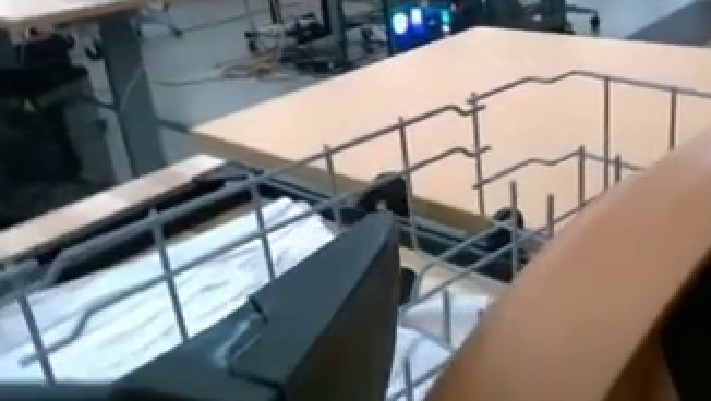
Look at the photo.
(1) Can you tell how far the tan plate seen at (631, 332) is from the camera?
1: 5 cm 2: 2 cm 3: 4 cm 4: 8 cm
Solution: 4: 8 cm
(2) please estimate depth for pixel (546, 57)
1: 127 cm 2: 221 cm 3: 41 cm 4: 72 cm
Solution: 1: 127 cm
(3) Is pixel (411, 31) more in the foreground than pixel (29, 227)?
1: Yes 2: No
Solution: 2: No
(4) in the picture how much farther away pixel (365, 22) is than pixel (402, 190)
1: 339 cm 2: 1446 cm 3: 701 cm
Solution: 1: 339 cm
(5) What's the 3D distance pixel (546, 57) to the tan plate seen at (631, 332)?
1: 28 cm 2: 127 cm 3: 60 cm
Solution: 2: 127 cm
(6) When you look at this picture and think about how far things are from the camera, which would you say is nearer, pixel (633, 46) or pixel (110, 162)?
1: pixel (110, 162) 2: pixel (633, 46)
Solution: 2: pixel (633, 46)
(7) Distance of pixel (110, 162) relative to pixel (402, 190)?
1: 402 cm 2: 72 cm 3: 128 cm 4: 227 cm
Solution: 4: 227 cm
